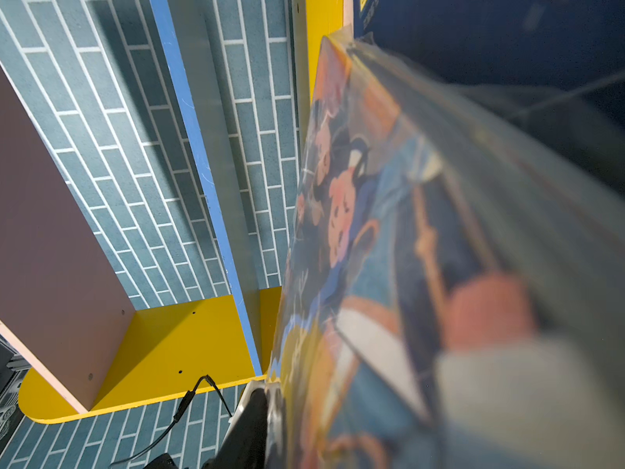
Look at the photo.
Estimate the distance from the camera to pixel (67, 122). Measure in centimetres.

About 50.8 cm

Which of pixel (170, 208) and pixel (50, 260) is at the greater distance from the camera?

Pixel (170, 208)

Is pixel (243, 181) located more distant from the camera compared to pixel (160, 280)?

No

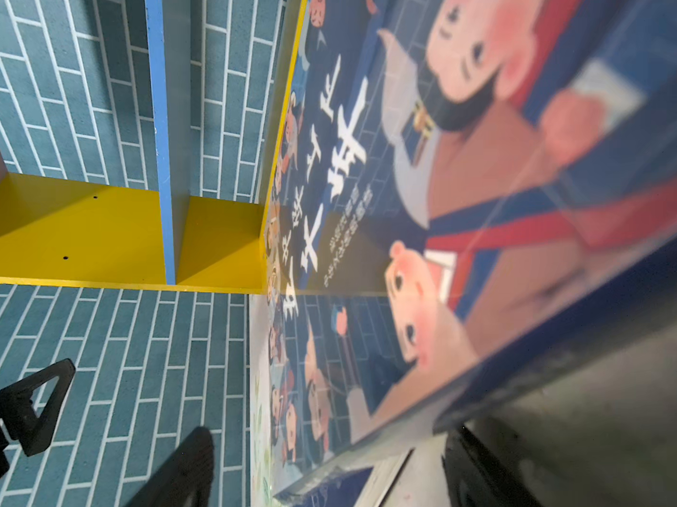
Estimate the distance from the camera to pixel (2, 51). Measure in centimetres.

About 51.7 cm

Which of pixel (352, 197) and pixel (31, 39) is at the greater distance from the camera?

Pixel (31, 39)

Is pixel (106, 135) located more distant from the camera compared to pixel (338, 62)?

Yes

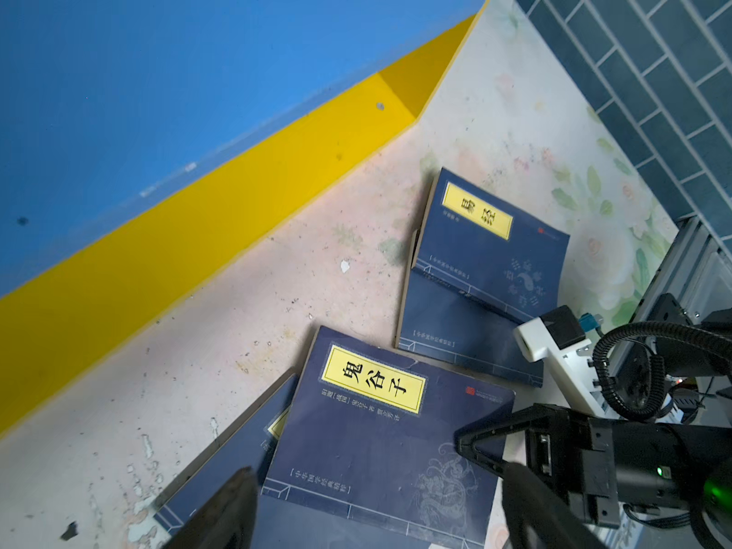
Estimate the distance from the camera to pixel (22, 440). Measure in centimetres.

About 21.0 cm

Which of pixel (483, 377) and pixel (707, 445) is at the greater distance from the camera?

Pixel (483, 377)

Is pixel (364, 458) located more distant from the camera compared to pixel (691, 22)?

No

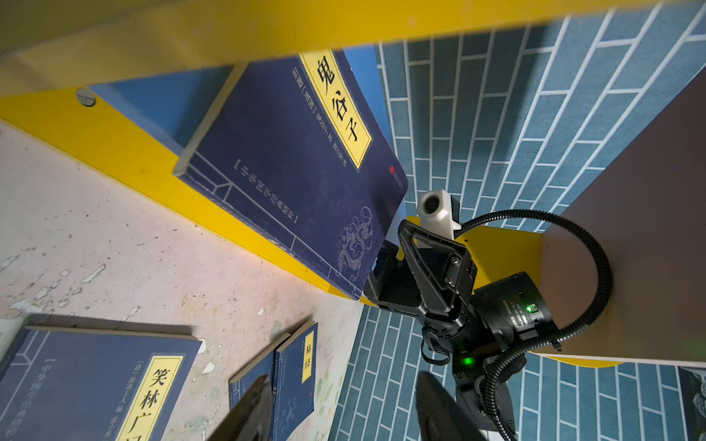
Estimate the distance from the camera to pixel (566, 142). Measure in centimetres.

About 44.8 cm

Which of pixel (297, 318) and pixel (53, 413) is at the greater distance from the camera?

Pixel (297, 318)

Is pixel (634, 198) located more distant from the camera compared to pixel (264, 385)?

Yes

